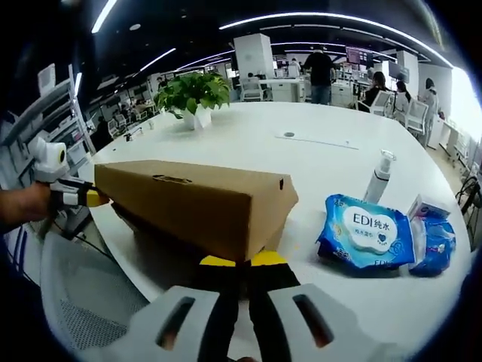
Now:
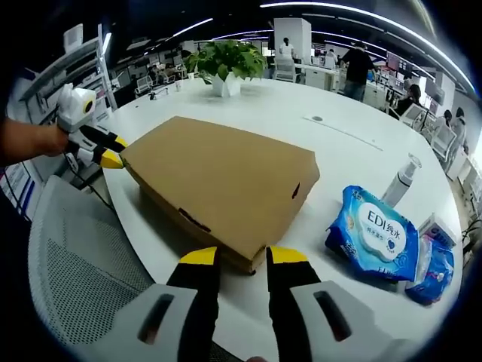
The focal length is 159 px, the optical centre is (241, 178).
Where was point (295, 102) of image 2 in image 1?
[265, 121]
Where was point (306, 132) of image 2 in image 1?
[281, 151]
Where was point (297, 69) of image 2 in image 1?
[262, 85]
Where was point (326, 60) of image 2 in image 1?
[289, 70]
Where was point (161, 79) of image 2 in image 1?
[134, 116]
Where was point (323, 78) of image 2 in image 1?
[289, 89]
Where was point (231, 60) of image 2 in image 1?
[198, 92]
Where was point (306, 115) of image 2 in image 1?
[278, 133]
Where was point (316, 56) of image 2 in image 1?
[279, 68]
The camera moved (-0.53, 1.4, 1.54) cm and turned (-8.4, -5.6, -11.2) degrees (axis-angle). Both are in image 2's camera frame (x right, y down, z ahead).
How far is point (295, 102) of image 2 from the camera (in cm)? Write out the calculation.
Same point in image 1: (265, 121)
Lens distortion: too large to triangulate
Estimated depth ~ 61.0 cm
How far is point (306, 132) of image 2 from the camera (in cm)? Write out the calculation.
Same point in image 1: (281, 151)
Lens distortion: too large to triangulate
Estimated depth ~ 41.0 cm
